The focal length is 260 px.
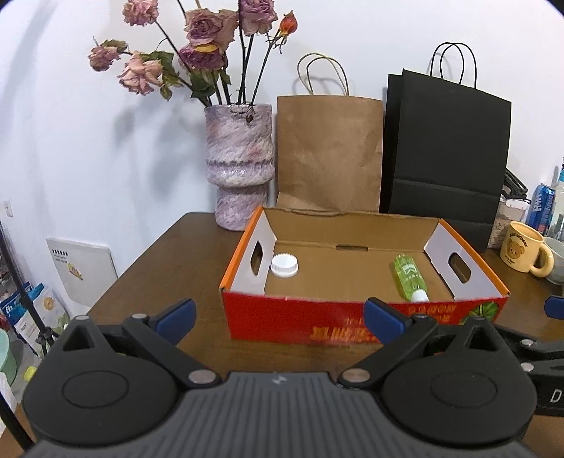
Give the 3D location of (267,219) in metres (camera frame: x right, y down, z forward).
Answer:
(-0.022, -0.026, 0.442)

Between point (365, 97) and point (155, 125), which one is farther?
point (155, 125)

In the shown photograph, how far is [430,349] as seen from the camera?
0.262ft

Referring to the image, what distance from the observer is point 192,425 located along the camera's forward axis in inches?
1.61

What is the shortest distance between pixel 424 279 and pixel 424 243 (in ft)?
0.306

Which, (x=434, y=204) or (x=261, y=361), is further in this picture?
(x=434, y=204)

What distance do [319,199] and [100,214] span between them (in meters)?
0.664

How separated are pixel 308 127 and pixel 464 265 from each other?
36.1 centimetres

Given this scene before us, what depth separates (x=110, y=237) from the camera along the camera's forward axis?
2.343ft

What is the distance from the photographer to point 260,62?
45.6 cm

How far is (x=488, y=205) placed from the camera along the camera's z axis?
40.2 centimetres

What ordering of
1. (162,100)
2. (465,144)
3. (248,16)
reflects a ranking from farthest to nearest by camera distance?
(162,100)
(465,144)
(248,16)

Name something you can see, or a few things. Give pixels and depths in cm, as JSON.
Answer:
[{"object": "red cardboard box", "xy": [282, 316], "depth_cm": 24.1}, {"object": "white lid", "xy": [285, 265], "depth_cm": 37.3}, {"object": "green bottle", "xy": [411, 276], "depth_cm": 32.4}]

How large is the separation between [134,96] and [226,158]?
0.356 meters

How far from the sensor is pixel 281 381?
58 mm

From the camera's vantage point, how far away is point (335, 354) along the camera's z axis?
25.1 centimetres

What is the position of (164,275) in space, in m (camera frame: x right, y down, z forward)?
(-0.178, 0.061, 0.371)

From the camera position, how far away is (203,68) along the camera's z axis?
339 mm
